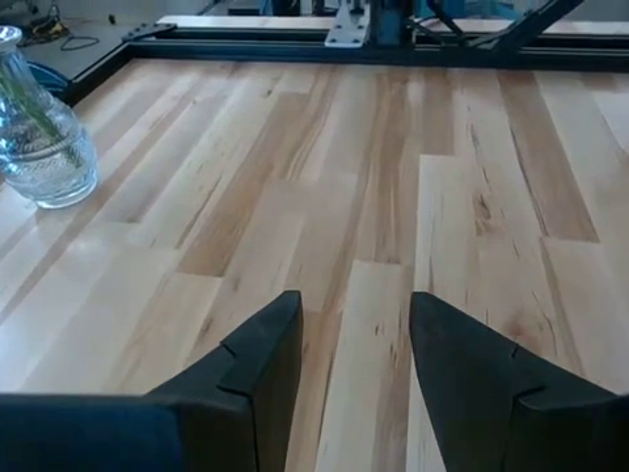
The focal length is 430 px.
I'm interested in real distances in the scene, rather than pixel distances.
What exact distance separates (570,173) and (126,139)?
43.0 cm

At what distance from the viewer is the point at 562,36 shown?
535mm

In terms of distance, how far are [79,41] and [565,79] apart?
3656mm

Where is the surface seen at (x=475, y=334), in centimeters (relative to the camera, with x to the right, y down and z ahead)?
(3.0, 1.8, 7.8)

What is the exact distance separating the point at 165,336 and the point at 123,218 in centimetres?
13.2

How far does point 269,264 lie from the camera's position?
0.307 metres

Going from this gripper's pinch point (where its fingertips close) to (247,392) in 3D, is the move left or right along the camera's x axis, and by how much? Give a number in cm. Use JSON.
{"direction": "left", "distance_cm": 2.2}

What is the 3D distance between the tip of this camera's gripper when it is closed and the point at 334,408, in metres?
0.139

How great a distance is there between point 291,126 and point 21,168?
24.2 centimetres

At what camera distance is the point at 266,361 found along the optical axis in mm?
68

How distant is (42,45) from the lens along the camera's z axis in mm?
3210

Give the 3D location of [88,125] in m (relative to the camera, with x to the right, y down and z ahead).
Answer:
(-0.251, -0.123, 0.475)

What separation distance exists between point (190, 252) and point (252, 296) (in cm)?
6.8

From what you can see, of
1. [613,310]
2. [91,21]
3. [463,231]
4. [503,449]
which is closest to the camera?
[503,449]

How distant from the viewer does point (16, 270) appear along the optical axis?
0.318 m

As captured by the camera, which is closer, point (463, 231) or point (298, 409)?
point (298, 409)

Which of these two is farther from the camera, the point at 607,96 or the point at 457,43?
the point at 457,43

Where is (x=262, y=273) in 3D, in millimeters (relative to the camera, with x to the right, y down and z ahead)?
(-36, 26, 301)

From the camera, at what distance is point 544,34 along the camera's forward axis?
0.541 m

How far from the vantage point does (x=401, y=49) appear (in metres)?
0.531

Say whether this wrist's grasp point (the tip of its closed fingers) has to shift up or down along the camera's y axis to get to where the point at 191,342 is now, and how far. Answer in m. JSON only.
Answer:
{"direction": "down", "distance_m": 0.046}

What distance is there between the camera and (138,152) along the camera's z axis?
42.6 centimetres

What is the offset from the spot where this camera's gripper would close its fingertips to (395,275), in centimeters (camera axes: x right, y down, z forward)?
(4.3, 0.7, 18.3)

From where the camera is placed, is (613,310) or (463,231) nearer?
(613,310)

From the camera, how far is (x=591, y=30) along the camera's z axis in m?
0.555

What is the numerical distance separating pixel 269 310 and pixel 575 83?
53.8cm

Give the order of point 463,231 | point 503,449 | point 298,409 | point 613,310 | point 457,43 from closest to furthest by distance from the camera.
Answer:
point 503,449 < point 298,409 < point 613,310 < point 463,231 < point 457,43
